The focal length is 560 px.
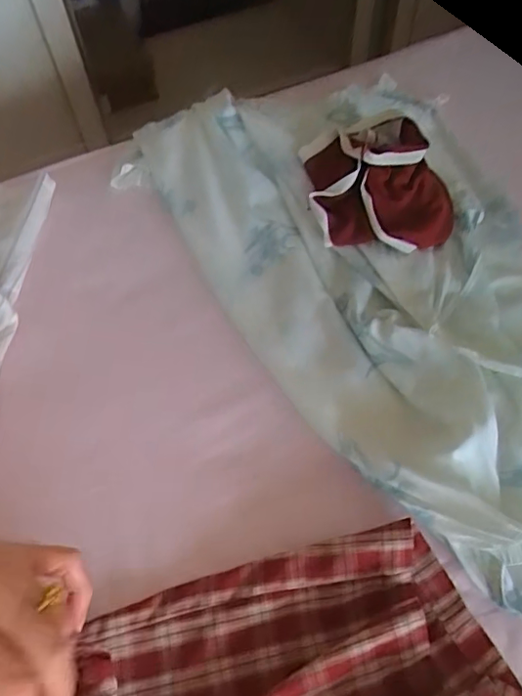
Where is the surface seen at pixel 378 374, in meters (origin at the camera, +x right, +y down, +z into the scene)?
(0.109, 0.025, 0.515)

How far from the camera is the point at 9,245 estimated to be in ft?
2.02

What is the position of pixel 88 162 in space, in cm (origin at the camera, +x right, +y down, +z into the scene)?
(-22.3, -23.9, 71.8)

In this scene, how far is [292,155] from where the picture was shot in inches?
25.86

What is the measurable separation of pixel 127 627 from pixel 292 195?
447mm

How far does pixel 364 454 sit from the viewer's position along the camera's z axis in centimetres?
47.2

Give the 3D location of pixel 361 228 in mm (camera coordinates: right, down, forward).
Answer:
(104, -125, 578)

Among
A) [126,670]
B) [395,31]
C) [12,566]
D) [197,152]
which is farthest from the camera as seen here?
[395,31]

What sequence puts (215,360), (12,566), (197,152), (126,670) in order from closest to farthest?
1. (12,566)
2. (126,670)
3. (215,360)
4. (197,152)

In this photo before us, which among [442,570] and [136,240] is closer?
[442,570]

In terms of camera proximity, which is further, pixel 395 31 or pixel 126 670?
pixel 395 31

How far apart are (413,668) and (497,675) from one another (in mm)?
61

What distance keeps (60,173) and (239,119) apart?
0.24 meters

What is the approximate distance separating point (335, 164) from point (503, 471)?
1.145 feet

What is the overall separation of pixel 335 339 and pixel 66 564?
32.1 cm

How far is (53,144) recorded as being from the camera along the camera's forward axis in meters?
1.17

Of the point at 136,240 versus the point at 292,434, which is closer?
the point at 292,434

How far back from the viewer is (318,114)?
2.296 ft

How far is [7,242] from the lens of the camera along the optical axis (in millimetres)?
612

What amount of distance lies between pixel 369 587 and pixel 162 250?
40.1cm

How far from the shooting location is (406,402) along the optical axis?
48.8 cm

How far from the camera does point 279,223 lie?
60.2 cm

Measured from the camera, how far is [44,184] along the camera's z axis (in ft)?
2.12
